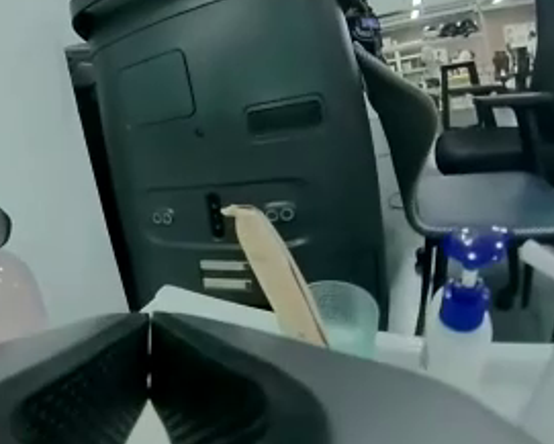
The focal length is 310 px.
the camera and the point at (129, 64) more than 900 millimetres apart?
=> No.
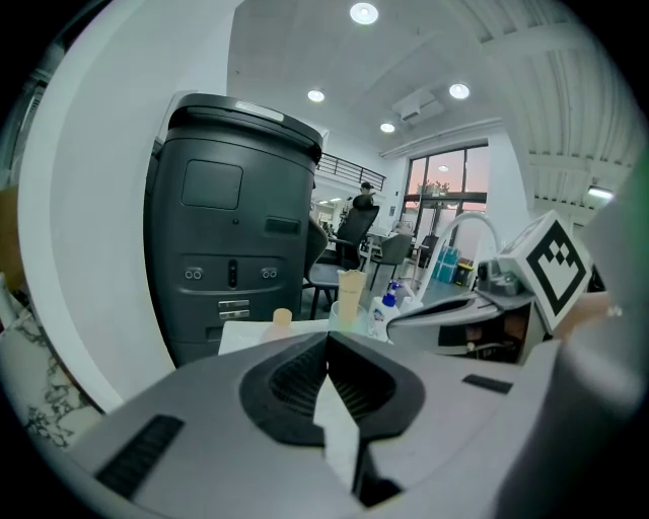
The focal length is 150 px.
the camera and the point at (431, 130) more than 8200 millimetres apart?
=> No.
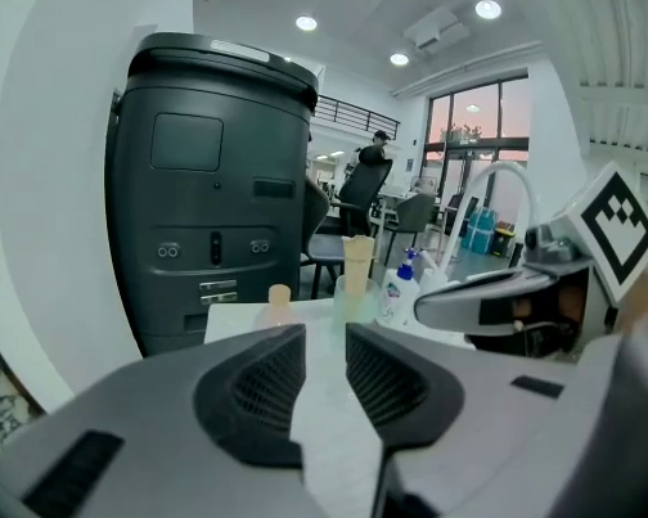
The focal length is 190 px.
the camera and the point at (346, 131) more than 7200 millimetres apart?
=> No.
